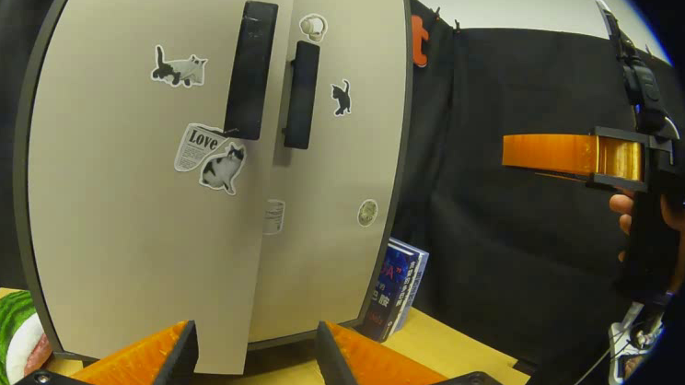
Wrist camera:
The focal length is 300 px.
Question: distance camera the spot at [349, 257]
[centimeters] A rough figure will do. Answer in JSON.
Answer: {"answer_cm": 40}

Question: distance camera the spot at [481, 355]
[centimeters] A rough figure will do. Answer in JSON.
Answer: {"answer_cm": 54}

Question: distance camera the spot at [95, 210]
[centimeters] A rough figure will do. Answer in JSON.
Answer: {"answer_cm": 19}

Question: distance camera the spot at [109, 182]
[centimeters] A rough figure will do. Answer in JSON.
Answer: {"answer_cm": 19}

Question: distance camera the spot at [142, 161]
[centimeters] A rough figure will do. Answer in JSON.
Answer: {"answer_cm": 20}

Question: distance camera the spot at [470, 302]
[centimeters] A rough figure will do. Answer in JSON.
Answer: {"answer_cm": 89}

